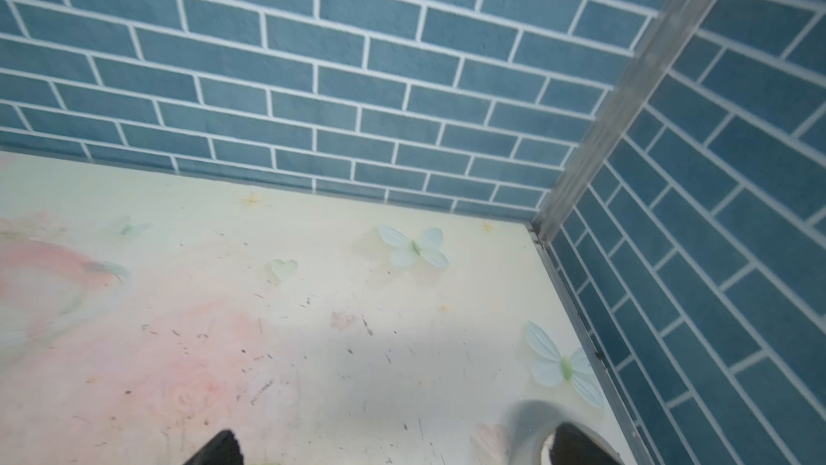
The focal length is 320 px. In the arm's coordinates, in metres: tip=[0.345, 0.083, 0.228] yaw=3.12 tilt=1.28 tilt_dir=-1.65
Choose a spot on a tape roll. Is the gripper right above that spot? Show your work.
Tape roll: pixel (526, 460)
Where the gripper would land: below the image
Offset right in the image ≈ 0.177 m
Offset up in the image ≈ 0.067 m
Image right, in the arm's axes = (cos(yaw), sin(yaw)) = (cos(3.12), sin(3.12)) = (-1.000, 0.022)
Image up, in the arm's axes = (-sin(yaw), cos(yaw)) = (-0.022, -1.000)
Move = offset right × image right + offset up × image up = 0.177 × (-1.000, 0.022) + 0.067 × (-0.022, -1.000) = (-0.178, -0.063) m
New position = tip + move = (0.345, 0.083) + (-0.178, -0.063) = (0.167, 0.020) m
Length of the move = √((-0.178)² + (-0.063)²) = 0.189 m
Lined up (within 0.02 m)? 0.189 ≥ 0.02, so no
